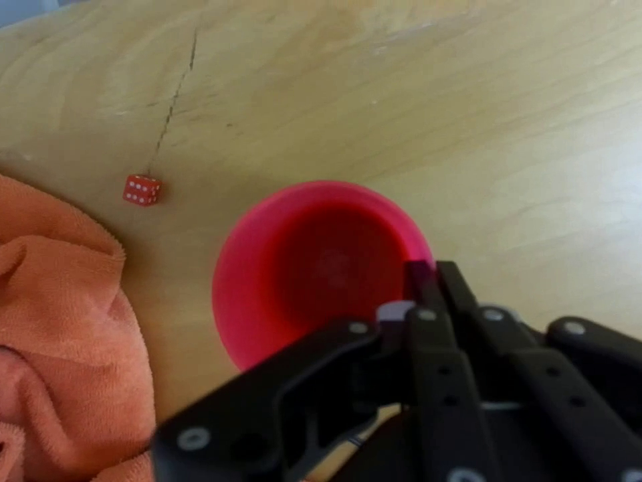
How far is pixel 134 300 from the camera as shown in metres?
0.32

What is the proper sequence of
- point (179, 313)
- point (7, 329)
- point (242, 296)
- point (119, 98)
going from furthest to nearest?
point (179, 313), point (119, 98), point (7, 329), point (242, 296)

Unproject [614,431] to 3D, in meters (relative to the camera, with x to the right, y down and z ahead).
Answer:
(0.046, 0.030, 0.076)

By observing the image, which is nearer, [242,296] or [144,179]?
[242,296]

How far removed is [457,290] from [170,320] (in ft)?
0.75

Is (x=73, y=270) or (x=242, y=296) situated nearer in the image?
(x=242, y=296)

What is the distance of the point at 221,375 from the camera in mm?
327

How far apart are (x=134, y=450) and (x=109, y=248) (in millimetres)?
132

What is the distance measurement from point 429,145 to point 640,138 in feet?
0.39

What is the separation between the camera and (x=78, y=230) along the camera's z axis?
30.3cm

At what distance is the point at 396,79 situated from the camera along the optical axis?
28.3cm

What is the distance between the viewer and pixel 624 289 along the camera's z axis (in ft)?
0.96

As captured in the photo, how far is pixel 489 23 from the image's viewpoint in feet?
0.90

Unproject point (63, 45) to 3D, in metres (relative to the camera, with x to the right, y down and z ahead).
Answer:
(-0.152, -0.116, 0.298)

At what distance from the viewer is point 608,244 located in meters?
0.29

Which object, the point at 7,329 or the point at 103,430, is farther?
the point at 103,430

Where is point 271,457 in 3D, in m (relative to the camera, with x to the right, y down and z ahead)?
(-0.009, 0.038, 0.086)

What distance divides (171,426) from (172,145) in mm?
241

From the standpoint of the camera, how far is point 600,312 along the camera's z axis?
296 mm

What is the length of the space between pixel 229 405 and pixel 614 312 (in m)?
0.28

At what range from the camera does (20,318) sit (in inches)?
11.06

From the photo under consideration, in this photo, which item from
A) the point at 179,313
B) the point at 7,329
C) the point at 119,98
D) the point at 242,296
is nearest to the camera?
the point at 242,296

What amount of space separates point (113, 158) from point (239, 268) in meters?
0.17
